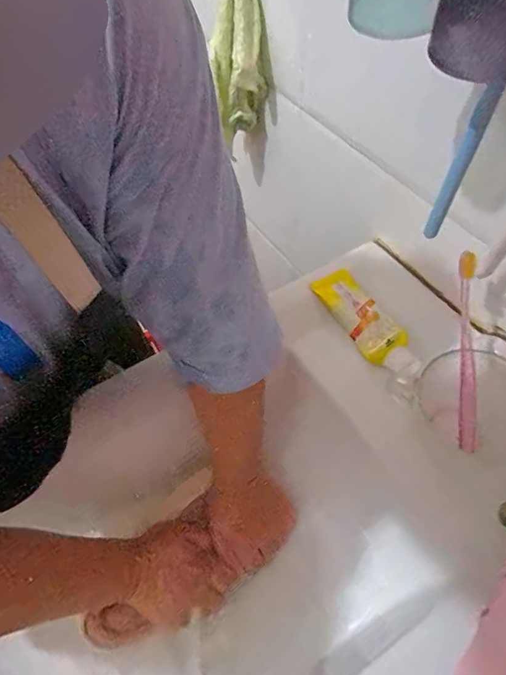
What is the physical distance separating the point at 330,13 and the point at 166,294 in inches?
14.73

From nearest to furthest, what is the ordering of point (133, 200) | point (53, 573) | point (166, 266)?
point (133, 200)
point (166, 266)
point (53, 573)

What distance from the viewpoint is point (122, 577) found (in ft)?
1.351

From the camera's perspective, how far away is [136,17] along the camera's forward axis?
0.182 meters

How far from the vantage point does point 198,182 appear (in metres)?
0.240

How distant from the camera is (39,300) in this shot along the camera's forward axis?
246 millimetres

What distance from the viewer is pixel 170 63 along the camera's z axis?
0.658ft

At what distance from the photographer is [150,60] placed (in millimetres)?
192

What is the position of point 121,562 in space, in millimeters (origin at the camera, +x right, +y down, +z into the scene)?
(-127, 217, 414)

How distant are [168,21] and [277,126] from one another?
1.549ft

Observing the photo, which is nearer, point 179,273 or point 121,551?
point 179,273

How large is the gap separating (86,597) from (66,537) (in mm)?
56

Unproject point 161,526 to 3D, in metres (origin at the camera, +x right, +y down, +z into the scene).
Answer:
(-0.094, 0.194, 0.440)

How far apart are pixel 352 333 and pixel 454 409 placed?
137 mm

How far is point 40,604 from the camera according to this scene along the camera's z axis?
35.9 cm

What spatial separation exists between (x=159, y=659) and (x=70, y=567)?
0.163m

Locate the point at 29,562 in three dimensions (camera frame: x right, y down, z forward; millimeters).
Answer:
(-192, 193, 366)

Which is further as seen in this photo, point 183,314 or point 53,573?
point 53,573

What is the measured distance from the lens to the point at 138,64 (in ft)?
0.621

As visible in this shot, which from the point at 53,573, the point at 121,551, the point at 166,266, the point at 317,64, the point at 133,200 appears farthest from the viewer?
the point at 317,64

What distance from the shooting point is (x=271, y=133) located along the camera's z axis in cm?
63.8

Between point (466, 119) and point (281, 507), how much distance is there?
0.390 meters
